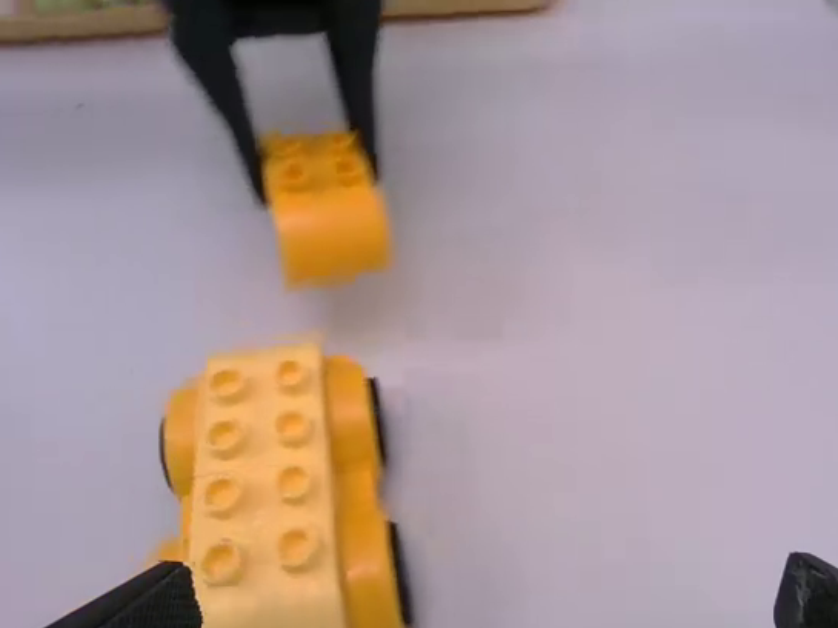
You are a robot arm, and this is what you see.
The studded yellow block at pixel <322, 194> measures 3.3 centimetres across.
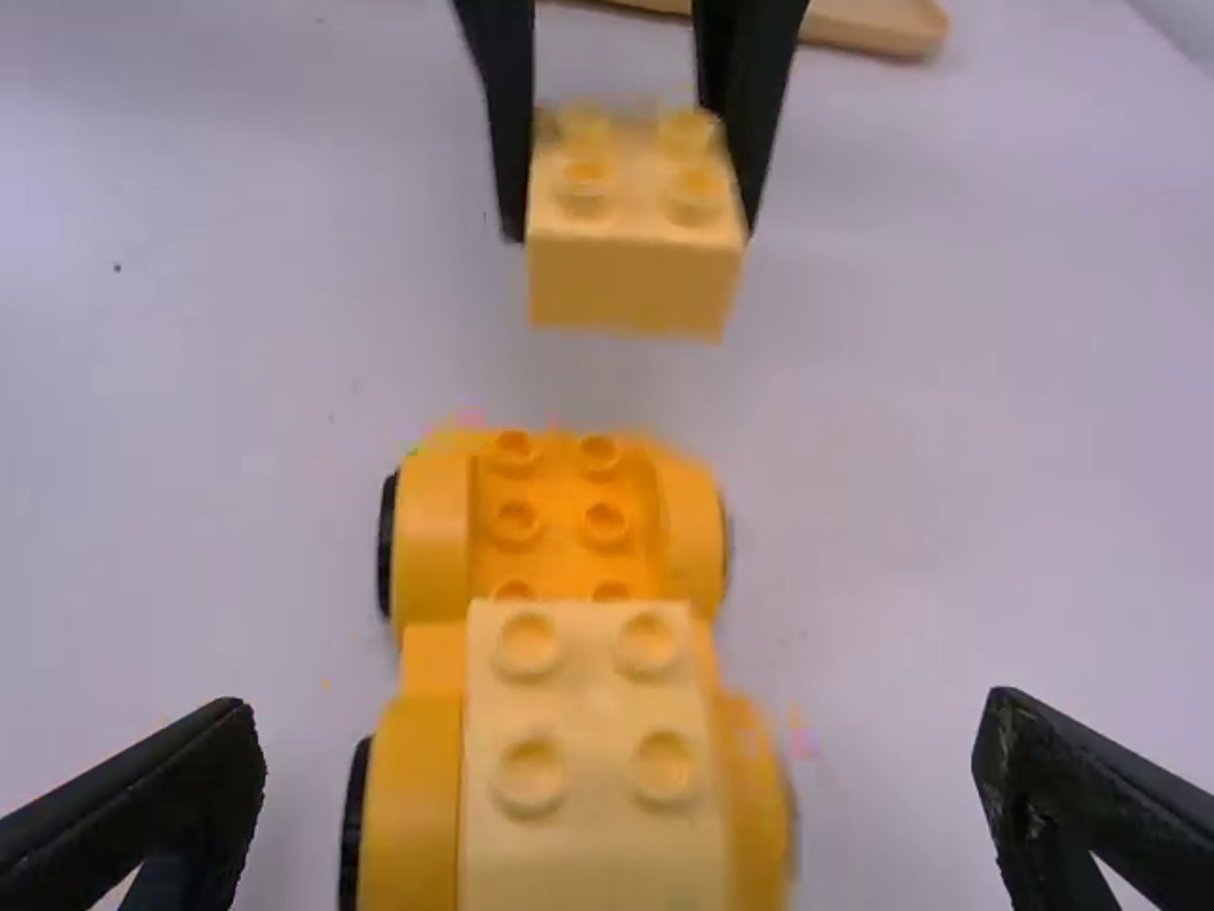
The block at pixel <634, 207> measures 3.3 centimetres across.
